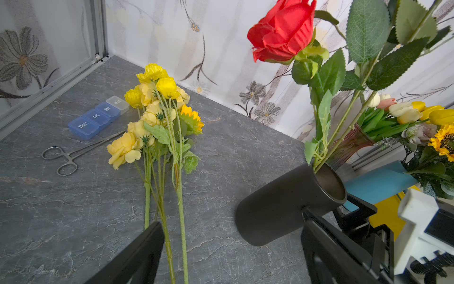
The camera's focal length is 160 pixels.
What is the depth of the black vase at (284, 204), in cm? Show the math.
Actual span ~ 21.3 cm
Edges: (238, 230), (338, 175)
Span in pixels = sqrt((338 - 238)**2 + (230 - 175)**2) = 114 px
Distance = focal length * actual span / span in pixels = 160 * 21.3 / 114 = 29.9 cm
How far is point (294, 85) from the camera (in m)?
0.576
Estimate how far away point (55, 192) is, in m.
0.244
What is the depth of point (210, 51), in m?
0.499
